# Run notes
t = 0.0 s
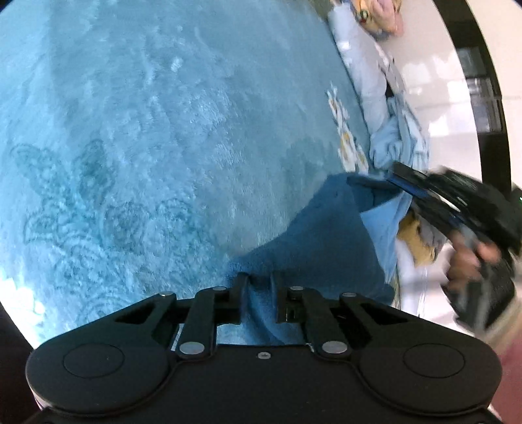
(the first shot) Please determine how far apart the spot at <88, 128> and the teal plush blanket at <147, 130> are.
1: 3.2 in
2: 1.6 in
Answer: 2
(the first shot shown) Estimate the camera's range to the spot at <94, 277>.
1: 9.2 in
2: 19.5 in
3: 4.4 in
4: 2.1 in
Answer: 3
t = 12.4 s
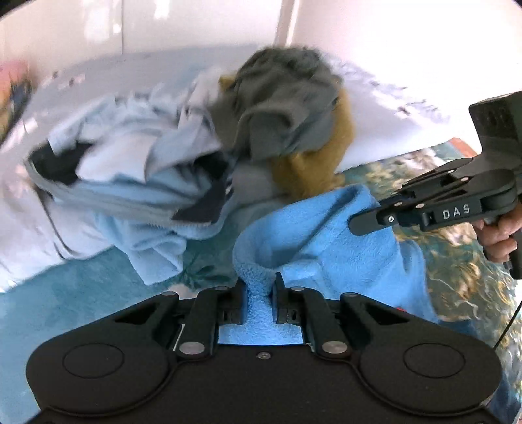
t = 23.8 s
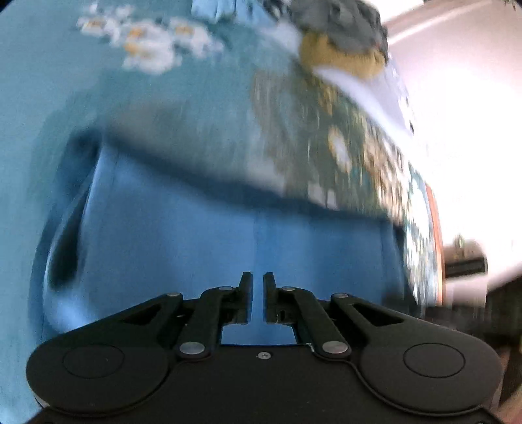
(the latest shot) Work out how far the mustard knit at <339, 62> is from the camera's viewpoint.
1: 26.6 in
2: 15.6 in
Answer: 2
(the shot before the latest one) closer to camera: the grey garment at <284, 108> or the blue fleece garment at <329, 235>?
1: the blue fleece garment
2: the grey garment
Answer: 1
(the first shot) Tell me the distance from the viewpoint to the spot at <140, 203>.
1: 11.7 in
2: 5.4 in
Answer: 2
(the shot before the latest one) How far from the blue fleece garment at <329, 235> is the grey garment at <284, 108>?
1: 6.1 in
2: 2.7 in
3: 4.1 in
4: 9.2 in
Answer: 1
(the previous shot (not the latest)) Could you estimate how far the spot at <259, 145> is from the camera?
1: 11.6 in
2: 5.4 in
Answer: 1
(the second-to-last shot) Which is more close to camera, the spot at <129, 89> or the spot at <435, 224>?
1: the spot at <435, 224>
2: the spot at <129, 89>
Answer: 1
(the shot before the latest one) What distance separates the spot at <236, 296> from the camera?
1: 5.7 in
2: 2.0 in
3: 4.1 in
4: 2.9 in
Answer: 3
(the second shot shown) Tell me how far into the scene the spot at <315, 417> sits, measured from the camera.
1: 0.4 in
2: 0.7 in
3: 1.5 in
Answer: 3
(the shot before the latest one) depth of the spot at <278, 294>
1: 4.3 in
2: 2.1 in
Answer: 1
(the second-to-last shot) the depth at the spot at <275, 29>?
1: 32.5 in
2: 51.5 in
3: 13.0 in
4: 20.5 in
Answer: 2
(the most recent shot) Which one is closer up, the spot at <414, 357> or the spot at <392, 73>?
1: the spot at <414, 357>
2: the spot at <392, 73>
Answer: 1
